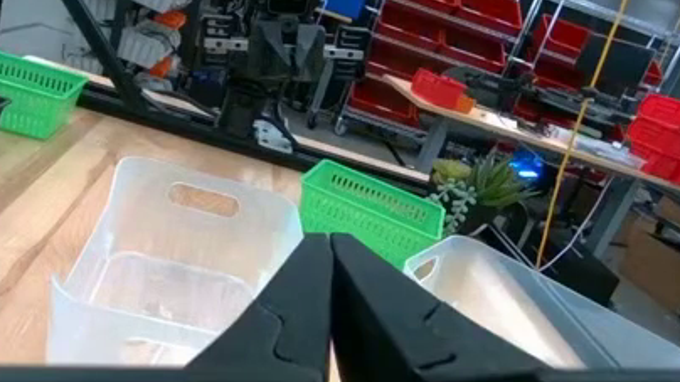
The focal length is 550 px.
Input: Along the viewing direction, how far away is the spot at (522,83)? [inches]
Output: 133
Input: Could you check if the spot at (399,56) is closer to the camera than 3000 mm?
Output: no
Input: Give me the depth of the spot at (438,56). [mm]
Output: 4194
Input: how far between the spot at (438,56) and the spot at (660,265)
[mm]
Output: 1980
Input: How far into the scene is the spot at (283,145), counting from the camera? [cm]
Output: 75
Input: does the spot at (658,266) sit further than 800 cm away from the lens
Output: no
